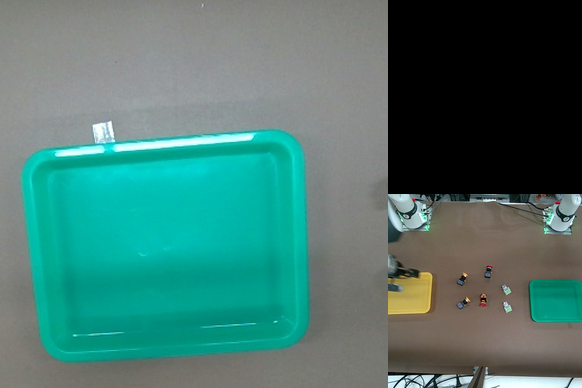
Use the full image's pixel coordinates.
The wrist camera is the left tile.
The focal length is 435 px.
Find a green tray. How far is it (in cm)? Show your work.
Pixel: (164, 246)
Opposite edges: (29, 245), (306, 231)
Apparent span = √((306 − 29)² + (245 − 231)²) = 277 px
Physical span ≈ 33.2 cm
Depth = focal length × physical span ÷ apparent span = 435 × 33.2 ÷ 277 = 52.1 cm
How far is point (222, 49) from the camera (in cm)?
50.8
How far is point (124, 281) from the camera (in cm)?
55.5
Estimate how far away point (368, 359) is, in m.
0.566
